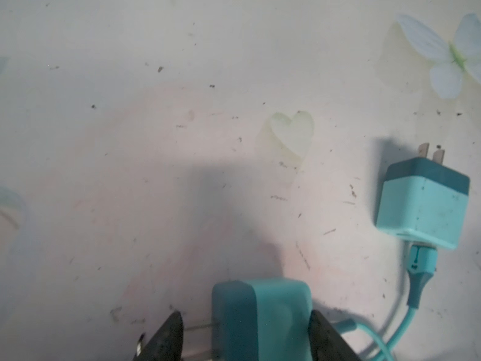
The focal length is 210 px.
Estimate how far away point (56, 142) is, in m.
0.12
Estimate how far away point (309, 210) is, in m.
0.14
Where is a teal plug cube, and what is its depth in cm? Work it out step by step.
Location: (424, 197)
Edge pixels: (416, 241), (431, 160)
Apparent span = √((431 − 416)² + (241 − 160)²) = 82 px
Actual span ≈ 4.9 cm
Distance = focal length × actual span ÷ apparent span = 210 × 4.9 ÷ 82 = 12.5 cm
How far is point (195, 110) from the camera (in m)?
0.14
